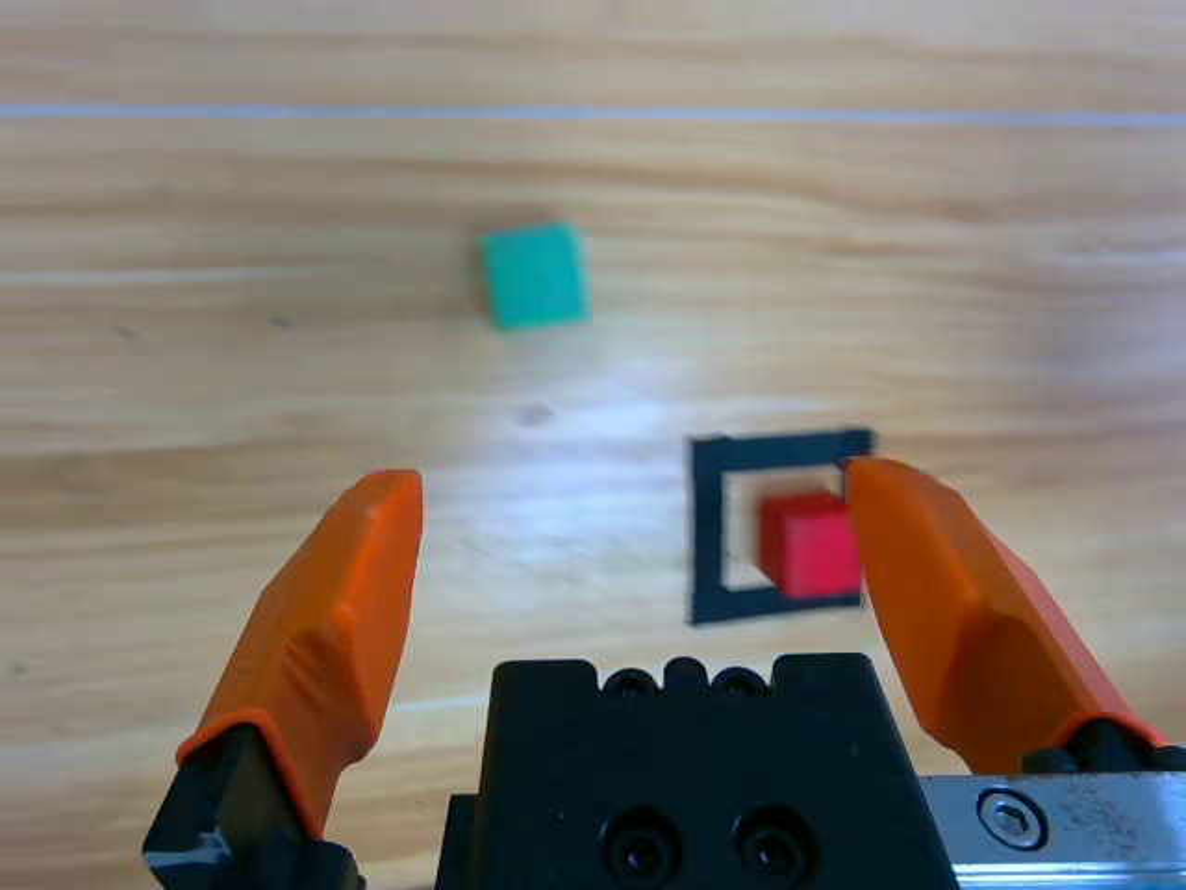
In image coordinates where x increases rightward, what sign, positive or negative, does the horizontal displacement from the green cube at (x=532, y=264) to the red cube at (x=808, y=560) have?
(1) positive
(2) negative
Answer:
(1)
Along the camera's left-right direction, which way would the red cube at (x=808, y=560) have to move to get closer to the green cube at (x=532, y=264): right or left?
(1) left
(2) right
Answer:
(1)
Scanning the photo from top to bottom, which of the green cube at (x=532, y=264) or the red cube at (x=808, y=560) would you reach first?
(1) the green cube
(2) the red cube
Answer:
(1)
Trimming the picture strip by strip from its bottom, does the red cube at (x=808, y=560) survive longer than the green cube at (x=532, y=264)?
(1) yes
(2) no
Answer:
(2)
